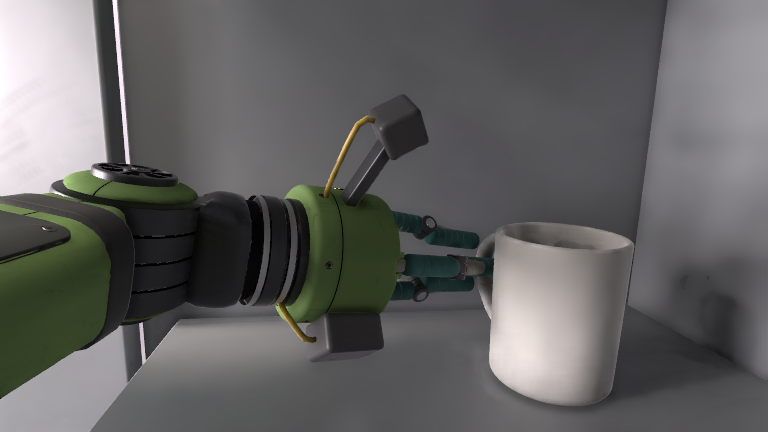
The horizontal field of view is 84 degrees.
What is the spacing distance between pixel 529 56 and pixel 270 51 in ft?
0.70

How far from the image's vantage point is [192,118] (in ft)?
1.08

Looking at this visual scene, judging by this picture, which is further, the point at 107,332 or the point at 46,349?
the point at 107,332

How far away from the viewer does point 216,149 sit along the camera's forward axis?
0.34 meters

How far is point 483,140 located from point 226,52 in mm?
219

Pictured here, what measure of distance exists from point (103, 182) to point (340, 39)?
21.4 centimetres

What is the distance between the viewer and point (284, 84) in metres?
0.34

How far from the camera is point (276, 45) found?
12.96 inches

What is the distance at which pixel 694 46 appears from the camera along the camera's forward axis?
0.34m

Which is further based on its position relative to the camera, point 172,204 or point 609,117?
point 609,117

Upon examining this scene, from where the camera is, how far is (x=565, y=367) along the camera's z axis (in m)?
0.24

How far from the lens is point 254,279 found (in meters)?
0.22

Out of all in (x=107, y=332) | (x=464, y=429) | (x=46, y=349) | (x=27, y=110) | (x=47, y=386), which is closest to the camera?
(x=46, y=349)

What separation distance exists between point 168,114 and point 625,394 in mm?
374

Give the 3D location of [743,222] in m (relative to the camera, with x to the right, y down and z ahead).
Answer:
(0.254, 0.005, 0.299)

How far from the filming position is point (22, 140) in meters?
0.32

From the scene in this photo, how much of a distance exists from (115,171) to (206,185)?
0.473 feet

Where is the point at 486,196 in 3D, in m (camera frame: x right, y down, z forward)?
(0.091, -0.017, 0.374)

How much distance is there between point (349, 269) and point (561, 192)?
9.53 inches

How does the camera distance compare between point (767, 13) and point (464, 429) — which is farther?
point (767, 13)

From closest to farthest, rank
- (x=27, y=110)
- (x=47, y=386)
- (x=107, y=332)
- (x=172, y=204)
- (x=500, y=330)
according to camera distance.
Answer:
(x=107, y=332), (x=172, y=204), (x=500, y=330), (x=27, y=110), (x=47, y=386)

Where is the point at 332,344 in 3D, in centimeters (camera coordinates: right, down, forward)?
(-2.7, 6.8, 22.4)

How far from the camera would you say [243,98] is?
1.092 ft
